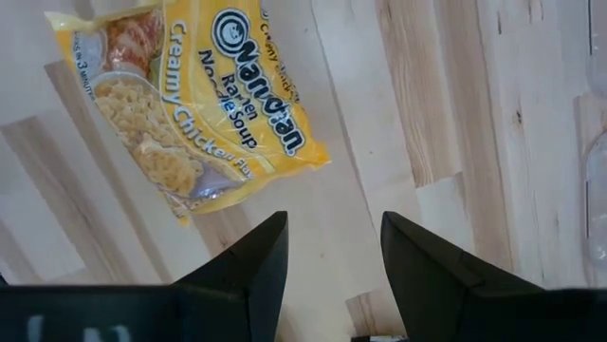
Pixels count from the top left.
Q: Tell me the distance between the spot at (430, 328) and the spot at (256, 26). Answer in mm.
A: 162 mm
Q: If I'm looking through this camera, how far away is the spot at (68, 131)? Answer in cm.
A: 20 cm
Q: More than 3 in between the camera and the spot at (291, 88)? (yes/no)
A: yes
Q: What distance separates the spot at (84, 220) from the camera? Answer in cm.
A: 22 cm
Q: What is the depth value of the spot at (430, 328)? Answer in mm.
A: 72 mm
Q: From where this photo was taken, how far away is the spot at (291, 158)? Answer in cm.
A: 20 cm
